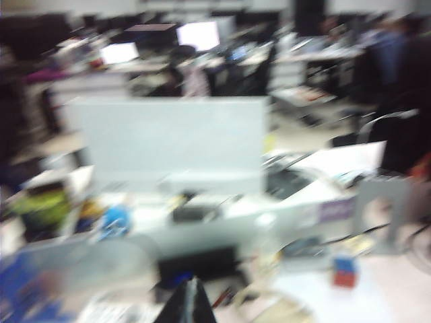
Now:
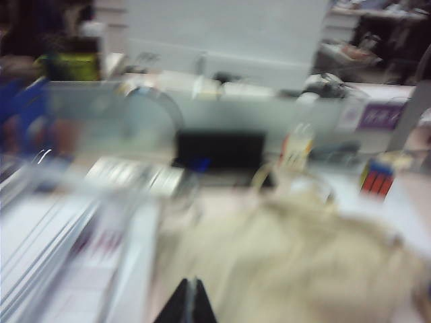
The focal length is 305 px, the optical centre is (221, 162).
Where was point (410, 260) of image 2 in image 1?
out of view
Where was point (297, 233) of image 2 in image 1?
out of view
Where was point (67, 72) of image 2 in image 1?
[41, 214]
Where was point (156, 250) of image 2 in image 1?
out of view
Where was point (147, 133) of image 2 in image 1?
[125, 263]
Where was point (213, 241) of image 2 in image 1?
out of view
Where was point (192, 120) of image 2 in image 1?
[166, 244]
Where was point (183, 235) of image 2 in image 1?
out of view
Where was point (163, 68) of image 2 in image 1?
[133, 188]
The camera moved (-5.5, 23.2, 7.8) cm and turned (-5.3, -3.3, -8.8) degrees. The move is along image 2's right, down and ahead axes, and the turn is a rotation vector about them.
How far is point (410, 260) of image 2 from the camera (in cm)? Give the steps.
In image 1: out of view, so can't triangulate
Depth by eye ≈ 56.5 cm
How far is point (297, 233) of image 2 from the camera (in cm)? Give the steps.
In image 1: out of view, so can't triangulate
Depth by eye ≈ 60.8 cm
